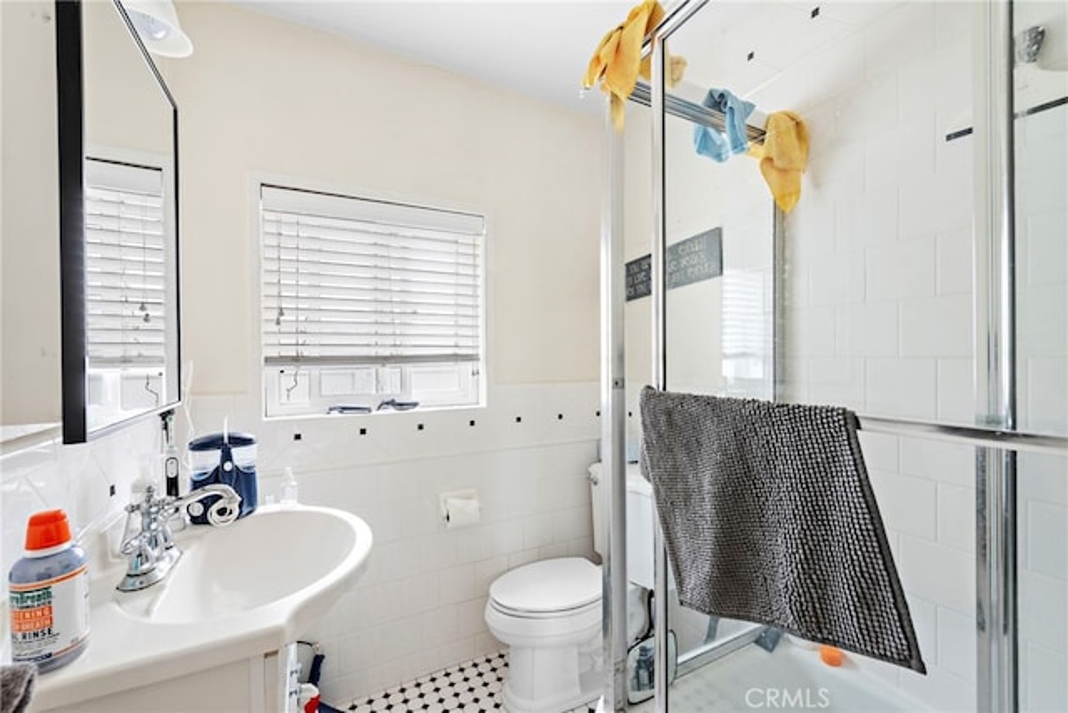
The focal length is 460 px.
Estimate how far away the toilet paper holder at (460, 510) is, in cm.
173.2
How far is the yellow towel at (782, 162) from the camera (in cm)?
130.6
